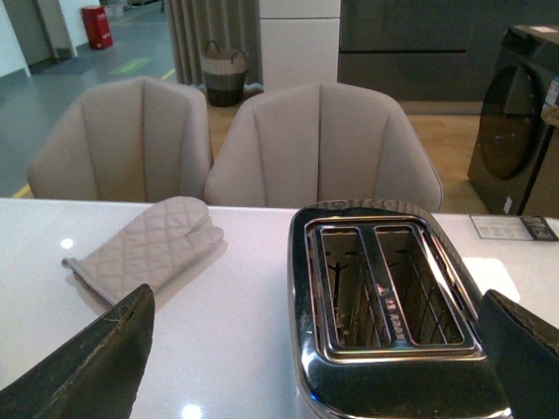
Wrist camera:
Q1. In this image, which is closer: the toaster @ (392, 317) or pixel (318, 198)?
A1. the toaster @ (392, 317)

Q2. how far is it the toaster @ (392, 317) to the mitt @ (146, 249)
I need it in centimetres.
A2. roughly 44.6 centimetres

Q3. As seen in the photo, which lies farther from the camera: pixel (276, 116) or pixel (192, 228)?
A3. pixel (276, 116)

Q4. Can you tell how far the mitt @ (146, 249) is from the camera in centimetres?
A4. roughly 62.8 centimetres

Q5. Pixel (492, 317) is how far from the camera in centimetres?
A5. roughly 9.3 centimetres

